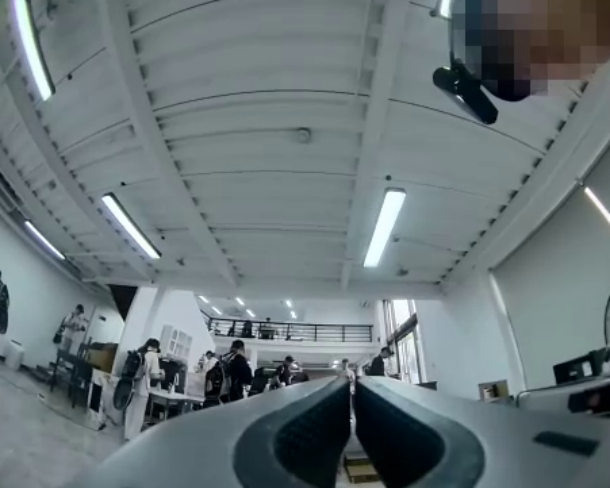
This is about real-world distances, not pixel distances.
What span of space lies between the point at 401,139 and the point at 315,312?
16.134 feet

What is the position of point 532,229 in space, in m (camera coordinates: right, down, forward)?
(2.584, -0.291, 1.474)

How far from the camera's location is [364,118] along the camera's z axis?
1478 mm

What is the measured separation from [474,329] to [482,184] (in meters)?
2.123

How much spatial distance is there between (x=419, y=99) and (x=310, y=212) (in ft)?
5.078

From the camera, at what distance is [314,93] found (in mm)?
1404

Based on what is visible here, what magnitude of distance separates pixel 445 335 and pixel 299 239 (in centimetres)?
306.5

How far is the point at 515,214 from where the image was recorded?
1.590m

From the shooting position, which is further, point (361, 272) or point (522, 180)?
point (361, 272)

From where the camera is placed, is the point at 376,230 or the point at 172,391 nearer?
the point at 376,230

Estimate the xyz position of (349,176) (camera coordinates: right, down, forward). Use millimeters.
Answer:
(413, -665, 1915)

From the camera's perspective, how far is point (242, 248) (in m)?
2.992

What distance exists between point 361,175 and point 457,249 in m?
2.017

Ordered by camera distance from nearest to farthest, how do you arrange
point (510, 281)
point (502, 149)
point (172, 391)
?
point (502, 149)
point (510, 281)
point (172, 391)

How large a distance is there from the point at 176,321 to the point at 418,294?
5529mm

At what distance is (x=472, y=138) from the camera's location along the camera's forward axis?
134.8 centimetres

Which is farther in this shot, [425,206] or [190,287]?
[190,287]

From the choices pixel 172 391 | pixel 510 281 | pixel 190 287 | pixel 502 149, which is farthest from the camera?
pixel 190 287

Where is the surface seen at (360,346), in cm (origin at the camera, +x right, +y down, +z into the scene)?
(145.7, 282.9, 495.5)

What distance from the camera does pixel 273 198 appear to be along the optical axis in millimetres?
2240

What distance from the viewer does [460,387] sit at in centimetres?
212.3

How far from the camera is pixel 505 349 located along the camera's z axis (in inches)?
60.12

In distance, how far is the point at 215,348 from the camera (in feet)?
18.278
